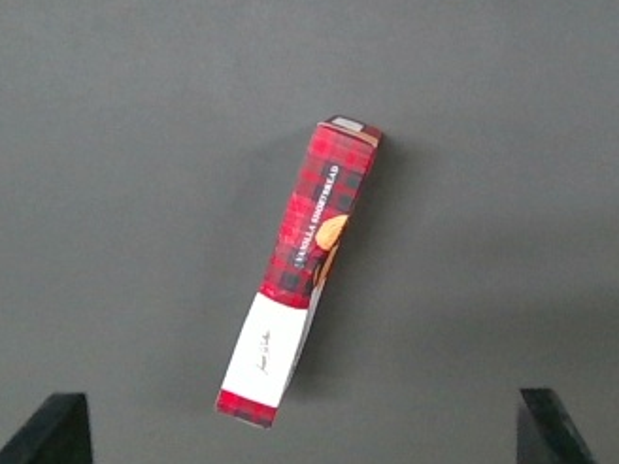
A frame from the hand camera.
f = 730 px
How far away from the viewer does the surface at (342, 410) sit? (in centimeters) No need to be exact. 60 centimeters
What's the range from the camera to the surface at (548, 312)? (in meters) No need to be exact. 0.57 meters
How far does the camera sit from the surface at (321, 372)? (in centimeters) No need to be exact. 60 centimeters
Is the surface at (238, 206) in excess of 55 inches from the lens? no
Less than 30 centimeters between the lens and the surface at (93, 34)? no
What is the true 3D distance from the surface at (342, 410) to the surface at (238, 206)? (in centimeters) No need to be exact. 18 centimeters
